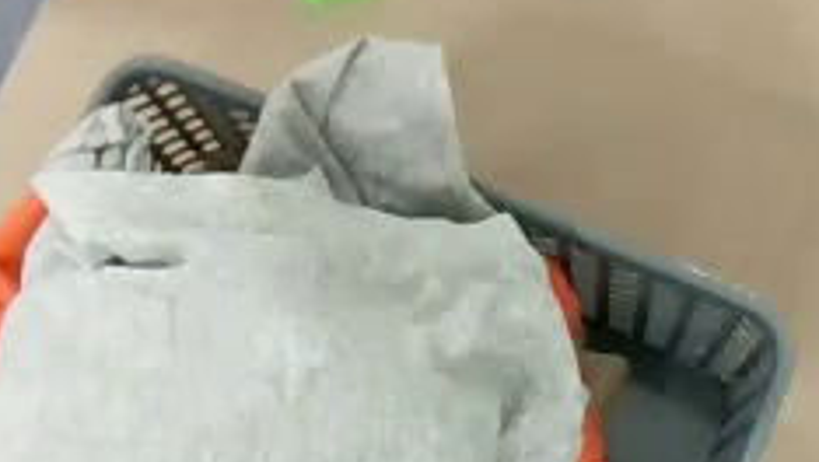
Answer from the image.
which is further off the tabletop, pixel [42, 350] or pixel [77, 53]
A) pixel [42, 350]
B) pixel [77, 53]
A) pixel [42, 350]

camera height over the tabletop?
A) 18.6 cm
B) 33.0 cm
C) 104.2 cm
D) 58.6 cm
D) 58.6 cm

